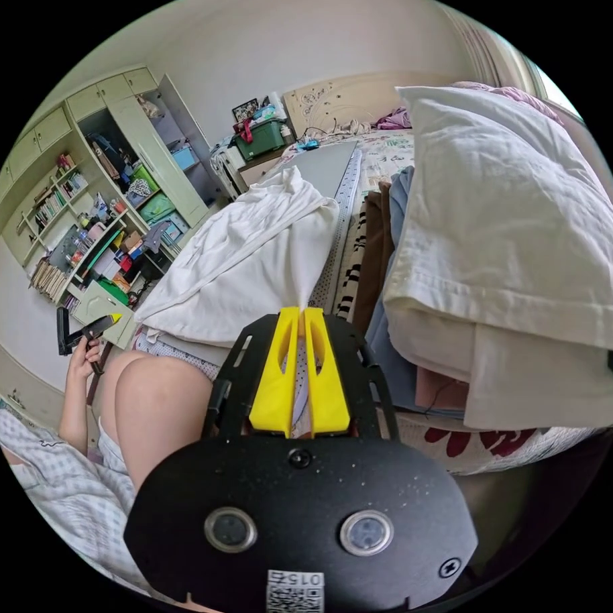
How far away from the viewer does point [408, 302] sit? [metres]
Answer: 0.12 metres
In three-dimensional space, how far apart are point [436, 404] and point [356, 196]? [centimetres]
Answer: 54 centimetres
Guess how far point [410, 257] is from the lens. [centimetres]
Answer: 13 centimetres
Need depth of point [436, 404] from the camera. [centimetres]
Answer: 13 centimetres
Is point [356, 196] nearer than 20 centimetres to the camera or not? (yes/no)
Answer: No
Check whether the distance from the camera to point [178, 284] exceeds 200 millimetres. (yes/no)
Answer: Yes
